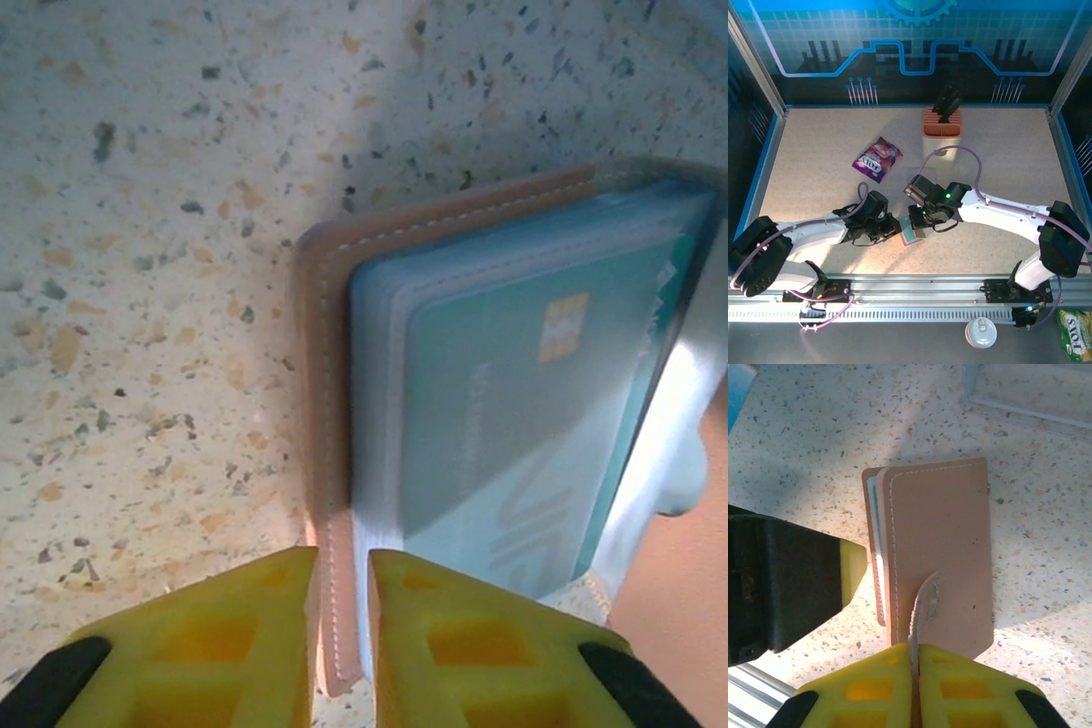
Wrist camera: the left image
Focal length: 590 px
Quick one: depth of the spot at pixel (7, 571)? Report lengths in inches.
2.9 in
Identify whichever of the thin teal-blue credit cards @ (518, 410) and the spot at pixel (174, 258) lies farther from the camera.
the thin teal-blue credit cards @ (518, 410)
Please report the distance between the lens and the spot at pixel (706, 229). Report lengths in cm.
9.9 cm
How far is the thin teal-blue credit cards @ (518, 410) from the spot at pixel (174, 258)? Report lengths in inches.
2.2 in
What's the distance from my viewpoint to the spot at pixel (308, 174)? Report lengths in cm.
8.2 cm
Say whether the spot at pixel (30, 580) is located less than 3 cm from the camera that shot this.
no
